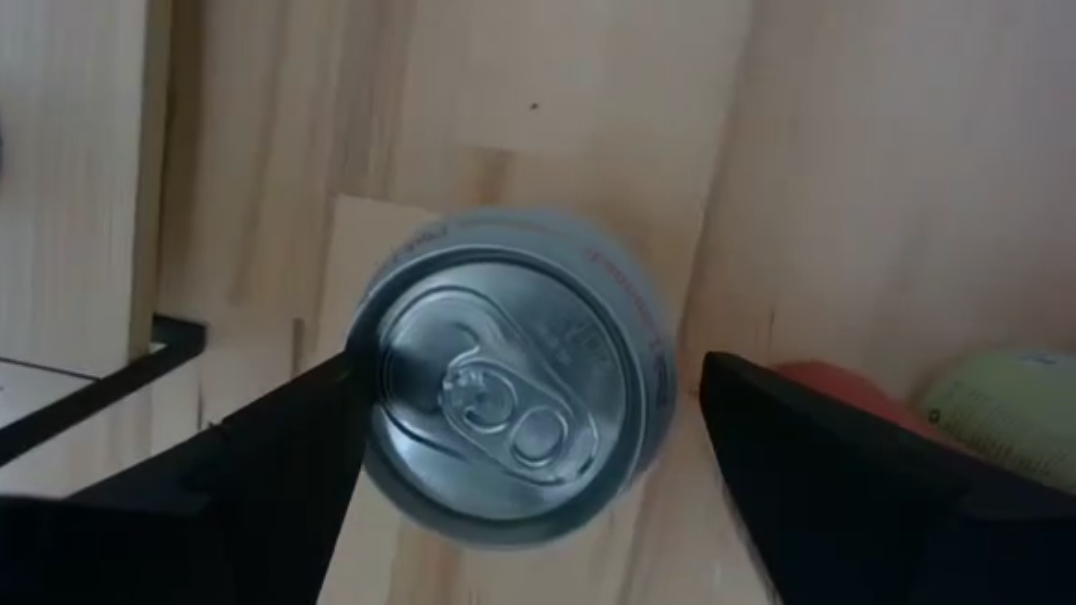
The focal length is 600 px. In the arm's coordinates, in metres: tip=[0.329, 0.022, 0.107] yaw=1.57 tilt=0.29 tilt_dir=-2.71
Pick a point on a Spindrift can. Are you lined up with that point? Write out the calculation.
Spindrift can: pixel (511, 333)
Where the gripper would land: (543, 382)
Error right in the image ≈ -0.005 m
Error up in the image ≈ 0.010 m
Image right, in the arm's axes = (cos(yaw), sin(yaw)) = (cos(1.57), sin(1.57)) = (0.001, 1.000)
Image up, in the arm's axes = (-sin(yaw), cos(yaw)) = (-1.000, 0.001)
Move = error right * image right + error up * image up = -0.005 * (0.001, 1.000) + 0.010 * (-1.000, 0.001) = (-0.010, -0.005) m
Target = tip + move = (0.329, 0.022) + (-0.010, -0.005) = (0.319, 0.017) m
Length of the move = sqrt((-0.010)^2 + (-0.005)^2) = 0.011 m
Lined up (within 0.02 m)? 0.011 < 0.02, so yes
